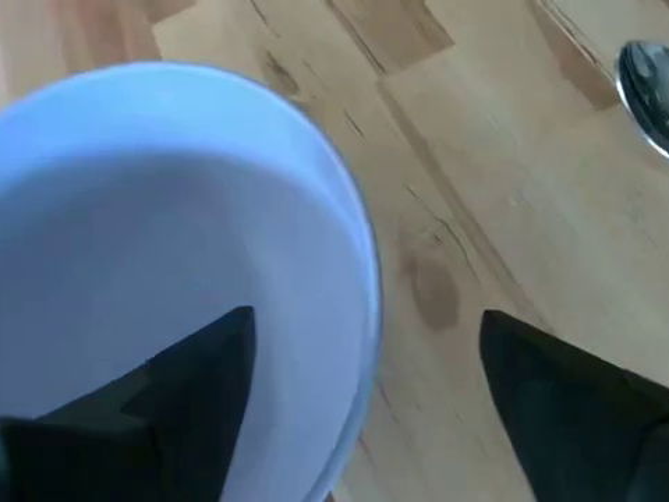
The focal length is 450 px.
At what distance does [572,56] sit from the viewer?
201mm

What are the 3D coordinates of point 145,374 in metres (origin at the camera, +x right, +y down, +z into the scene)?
(-0.029, 0.019, 0.069)

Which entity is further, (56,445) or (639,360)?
(639,360)

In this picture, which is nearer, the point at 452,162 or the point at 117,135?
the point at 117,135

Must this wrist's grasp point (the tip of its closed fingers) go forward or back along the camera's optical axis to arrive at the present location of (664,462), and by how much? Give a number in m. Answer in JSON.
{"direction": "back", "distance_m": 0.053}

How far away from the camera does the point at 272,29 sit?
9.24 inches

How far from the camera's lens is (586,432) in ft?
0.230

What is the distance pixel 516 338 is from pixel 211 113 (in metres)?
0.105

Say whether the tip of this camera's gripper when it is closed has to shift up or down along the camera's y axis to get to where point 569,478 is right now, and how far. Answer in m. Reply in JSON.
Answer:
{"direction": "down", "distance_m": 0.018}

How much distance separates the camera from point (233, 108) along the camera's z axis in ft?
0.437

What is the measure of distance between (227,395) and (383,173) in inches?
5.27

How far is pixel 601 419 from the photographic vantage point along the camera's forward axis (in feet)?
0.220

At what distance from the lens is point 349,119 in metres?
0.208

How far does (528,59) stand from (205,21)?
0.167 meters

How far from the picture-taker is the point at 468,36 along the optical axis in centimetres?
21.3

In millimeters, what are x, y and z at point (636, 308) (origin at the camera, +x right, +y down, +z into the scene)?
(109, 21, 161)

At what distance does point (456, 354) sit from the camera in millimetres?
165

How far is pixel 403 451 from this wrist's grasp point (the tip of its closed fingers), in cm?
7.1

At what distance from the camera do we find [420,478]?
6.04 inches

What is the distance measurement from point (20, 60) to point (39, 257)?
173 millimetres

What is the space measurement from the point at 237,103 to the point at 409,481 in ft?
0.444

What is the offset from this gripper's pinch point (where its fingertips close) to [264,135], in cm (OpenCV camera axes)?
(-3.1, -5.4, 2.4)

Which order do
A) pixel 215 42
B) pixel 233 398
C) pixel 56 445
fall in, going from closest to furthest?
pixel 56 445, pixel 233 398, pixel 215 42

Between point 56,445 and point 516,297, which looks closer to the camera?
point 56,445

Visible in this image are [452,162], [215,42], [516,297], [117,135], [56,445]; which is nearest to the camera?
[56,445]

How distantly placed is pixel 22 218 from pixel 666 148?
238 mm

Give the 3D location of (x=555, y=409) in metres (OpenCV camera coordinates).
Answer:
(0.039, 0.028, 0.078)
